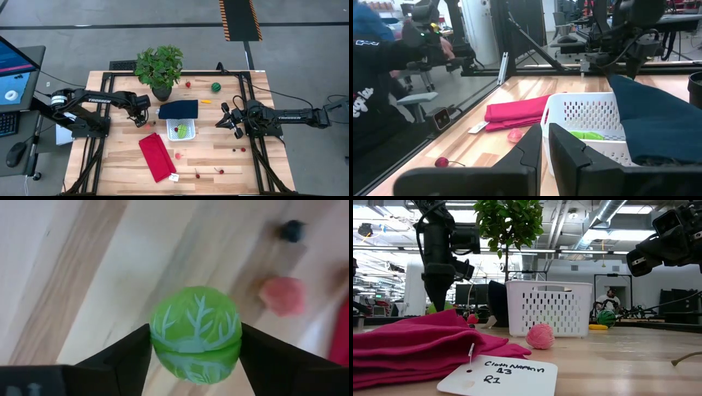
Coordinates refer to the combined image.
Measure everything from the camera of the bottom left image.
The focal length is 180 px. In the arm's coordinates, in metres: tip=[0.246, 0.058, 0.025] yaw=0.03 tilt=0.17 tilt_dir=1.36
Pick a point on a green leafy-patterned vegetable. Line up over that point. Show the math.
Green leafy-patterned vegetable: pixel (196, 336)
Spot straight below the gripper: (192, 330)
Offset right in the picture ≈ -0.001 m
Offset up in the picture ≈ 0.005 m (measured in the arm's xy plane; from this camera angle, the point appears below the landing spot)
Picture right, in the arm's axes = (cos(yaw), sin(yaw)) = (cos(0.03), sin(0.03)) = (1.000, 0.030)
Picture up, in the arm's axes = (-sin(yaw), cos(yaw)) = (-0.030, 1.000)
Move = offset right × picture right + offset up × picture up = -0.001 × (1.000, 0.030) + 0.005 × (-0.030, 1.000) = (-0.001, 0.005) m
Target = tip + move = (0.246, 0.058) + (-0.001, 0.005) = (0.245, 0.063) m
Length of the move = √((-0.001)² + 0.005²) = 0.005 m
Lined up already (within 0.02 m)? 0.005 < 0.02, so yes
